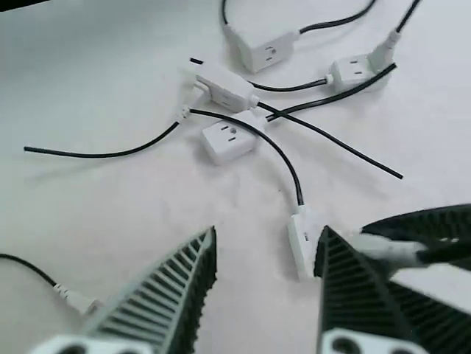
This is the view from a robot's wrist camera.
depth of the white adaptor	28.4 cm
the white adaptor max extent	5.9 cm
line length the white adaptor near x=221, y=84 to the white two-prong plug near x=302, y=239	14.5 cm
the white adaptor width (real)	3.0 cm
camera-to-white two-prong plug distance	25.4 cm
